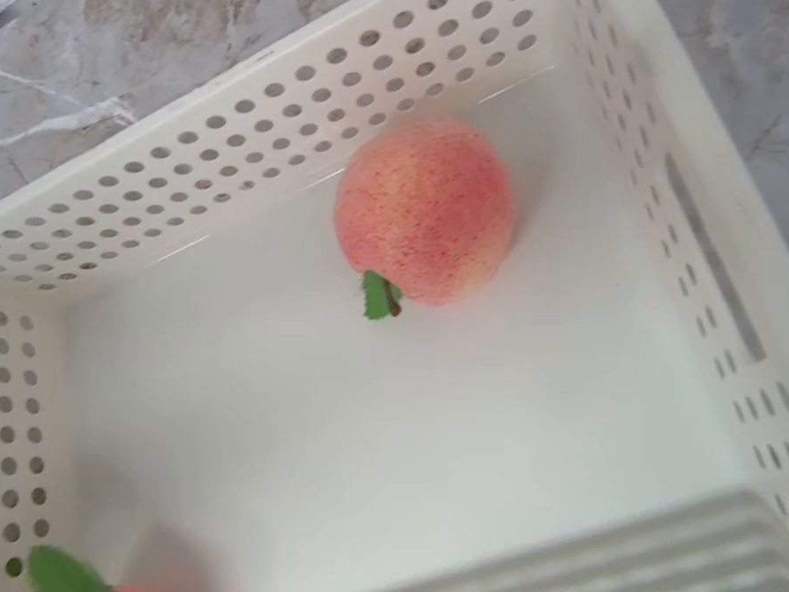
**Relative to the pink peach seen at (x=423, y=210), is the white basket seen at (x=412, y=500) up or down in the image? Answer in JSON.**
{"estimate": "down"}

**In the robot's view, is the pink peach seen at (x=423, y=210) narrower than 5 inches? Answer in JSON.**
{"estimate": true}

